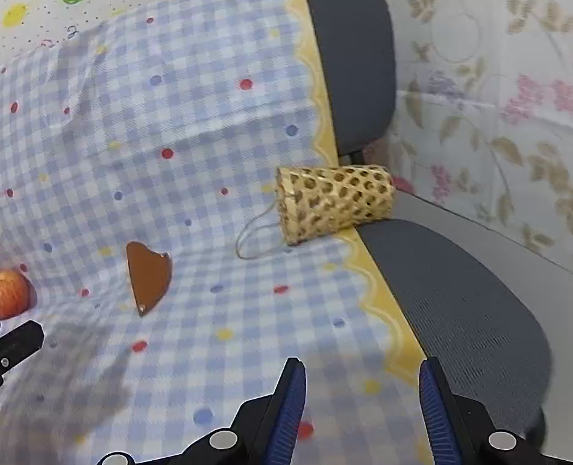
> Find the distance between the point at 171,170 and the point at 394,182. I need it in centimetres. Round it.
41 centimetres.
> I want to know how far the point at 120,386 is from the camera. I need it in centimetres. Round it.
27 centimetres.
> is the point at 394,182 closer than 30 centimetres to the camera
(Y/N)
N.
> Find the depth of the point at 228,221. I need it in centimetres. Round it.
50 centimetres.
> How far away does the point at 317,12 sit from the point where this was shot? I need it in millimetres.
425 millimetres.
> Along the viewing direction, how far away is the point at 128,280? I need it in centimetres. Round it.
44 centimetres.
